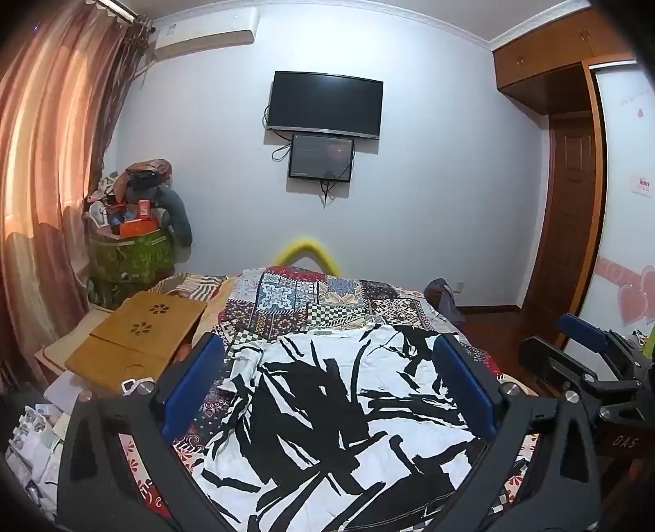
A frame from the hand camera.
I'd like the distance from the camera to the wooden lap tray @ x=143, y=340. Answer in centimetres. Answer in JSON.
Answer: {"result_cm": 56.7}
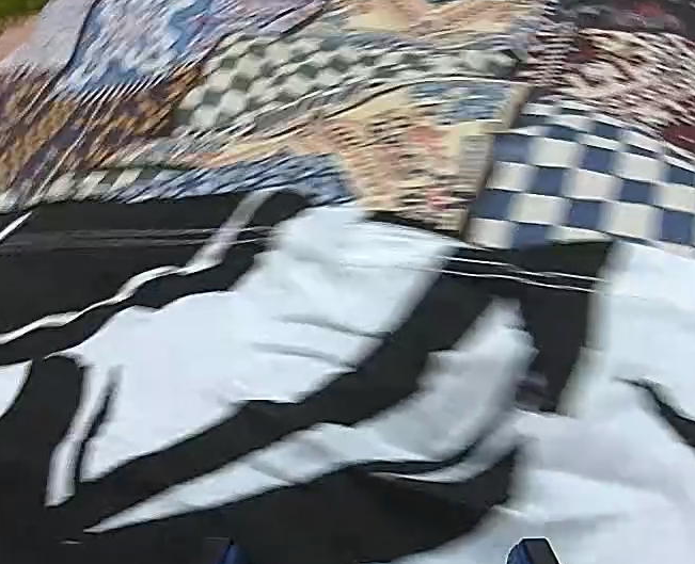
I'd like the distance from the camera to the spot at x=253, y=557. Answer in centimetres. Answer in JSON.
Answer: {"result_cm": 11.4}
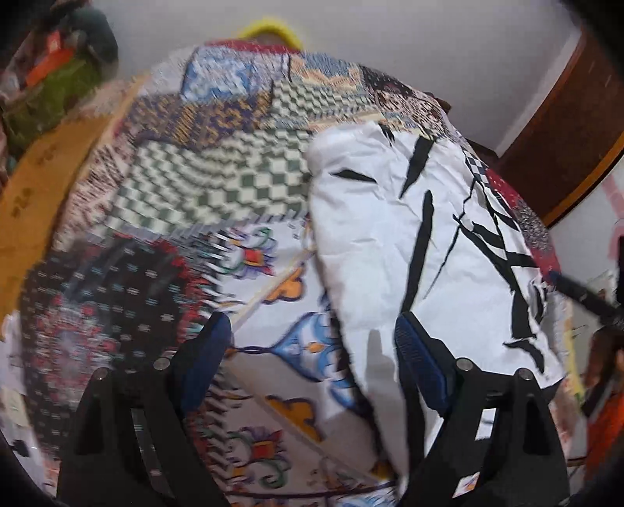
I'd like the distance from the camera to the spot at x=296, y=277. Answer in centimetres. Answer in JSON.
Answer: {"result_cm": 17.0}
